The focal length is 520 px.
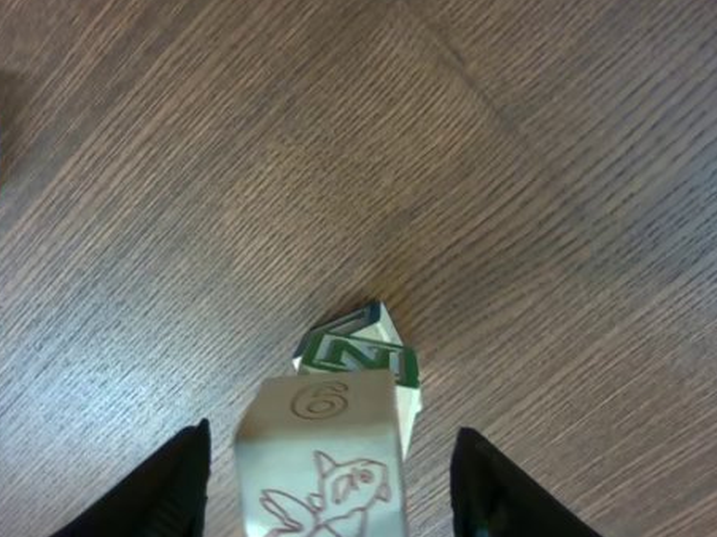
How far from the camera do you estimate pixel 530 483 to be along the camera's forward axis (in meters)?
0.07

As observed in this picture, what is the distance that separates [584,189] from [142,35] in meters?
0.16

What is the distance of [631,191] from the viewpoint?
17.1 cm

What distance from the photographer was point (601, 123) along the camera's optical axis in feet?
0.55

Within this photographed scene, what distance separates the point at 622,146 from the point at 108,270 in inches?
7.15

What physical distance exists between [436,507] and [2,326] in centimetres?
17.9

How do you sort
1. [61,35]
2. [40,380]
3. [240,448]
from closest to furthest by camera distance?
[240,448], [61,35], [40,380]

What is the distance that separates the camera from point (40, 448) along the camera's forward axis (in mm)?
198

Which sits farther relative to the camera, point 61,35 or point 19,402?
point 19,402

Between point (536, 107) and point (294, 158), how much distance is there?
81mm

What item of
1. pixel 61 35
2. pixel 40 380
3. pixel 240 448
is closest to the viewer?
pixel 240 448

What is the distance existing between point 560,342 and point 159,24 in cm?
17.5

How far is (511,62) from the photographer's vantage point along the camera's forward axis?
6.56 inches

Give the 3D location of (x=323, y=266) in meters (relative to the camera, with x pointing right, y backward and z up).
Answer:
(-0.012, -0.180, 0.001)

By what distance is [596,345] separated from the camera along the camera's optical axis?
0.590 ft

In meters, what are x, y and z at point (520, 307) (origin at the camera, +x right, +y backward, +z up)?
(0.055, -0.179, -0.013)

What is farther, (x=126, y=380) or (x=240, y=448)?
(x=126, y=380)

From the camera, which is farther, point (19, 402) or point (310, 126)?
point (19, 402)

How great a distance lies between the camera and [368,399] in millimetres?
107

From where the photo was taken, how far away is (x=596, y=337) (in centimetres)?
17.9

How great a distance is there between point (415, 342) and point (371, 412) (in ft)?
0.27

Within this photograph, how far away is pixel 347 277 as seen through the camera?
0.18m

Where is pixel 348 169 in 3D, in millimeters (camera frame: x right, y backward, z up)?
(-3, -175, 34)
